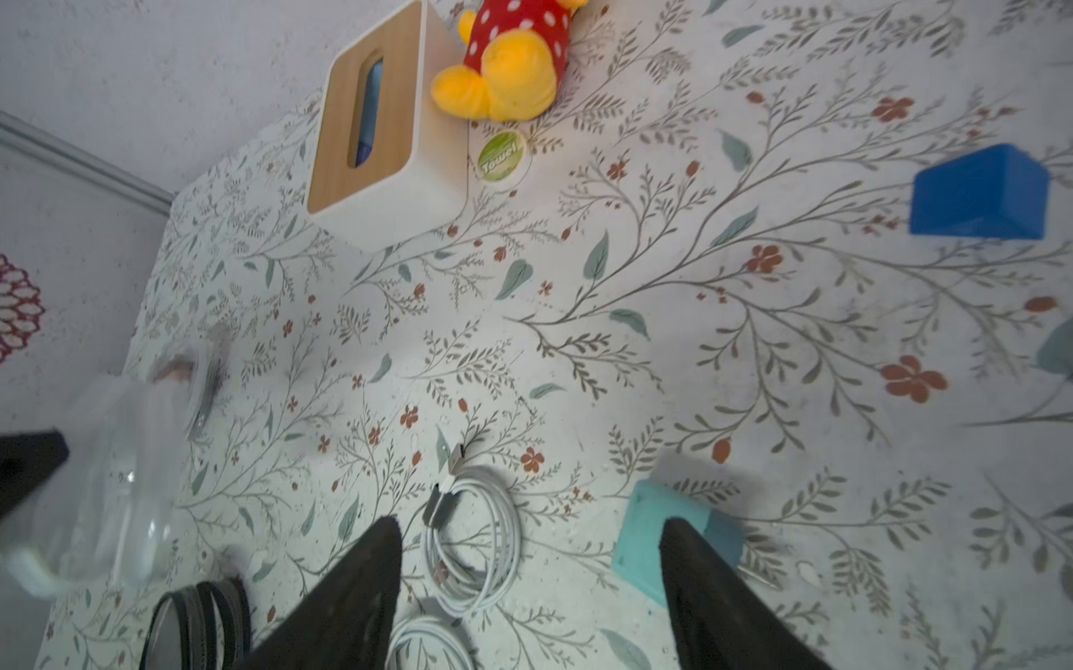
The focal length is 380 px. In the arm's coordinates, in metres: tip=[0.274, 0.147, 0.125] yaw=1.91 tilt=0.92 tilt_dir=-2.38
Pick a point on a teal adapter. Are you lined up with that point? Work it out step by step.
Teal adapter: at (644, 539)
Going straight down, the gripper lands at: (629, 513)
Gap right in the image ≈ 0.006 m
Gap up in the image ≈ -0.009 m
Image right, in the arm's axes = (cos(yaw), sin(yaw)) = (cos(1.91), sin(1.91)) = (-0.333, 0.943)
Image up, in the arm's axes = (-sin(yaw), cos(yaw)) = (-0.943, -0.333)
Move = gap right × image right + gap up × image up = 0.006 × (-0.333, 0.943) + (-0.009) × (-0.943, -0.333) = (0.006, 0.009) m
Goal = tip + move = (0.274, 0.147) + (0.006, 0.009) = (0.280, 0.156) m
Length of the move = √(0.006² + 0.009²) = 0.011 m
Lined up (within 0.02 m)? 0.011 < 0.02, so yes
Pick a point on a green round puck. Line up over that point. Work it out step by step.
Green round puck: at (501, 154)
Going straight down, the gripper lands at: (629, 513)
Gap right in the image ≈ -0.082 m
Gap up in the image ≈ 0.235 m
Image right, in the arm's axes = (cos(yaw), sin(yaw)) = (cos(1.91), sin(1.91)) = (-0.333, 0.943)
Image up, in the arm's axes = (-sin(yaw), cos(yaw)) = (-0.943, -0.333)
Move = gap right × image right + gap up × image up = -0.082 × (-0.333, 0.943) + 0.235 × (-0.943, -0.333) = (-0.194, -0.156) m
Goal = tip + move = (0.274, 0.147) + (-0.194, -0.156) = (0.080, -0.009) m
Length of the move = √((-0.194)² + (-0.156)²) = 0.249 m
Lined up to begin with (within 0.02 m)? 0.249 ≥ 0.02, so no
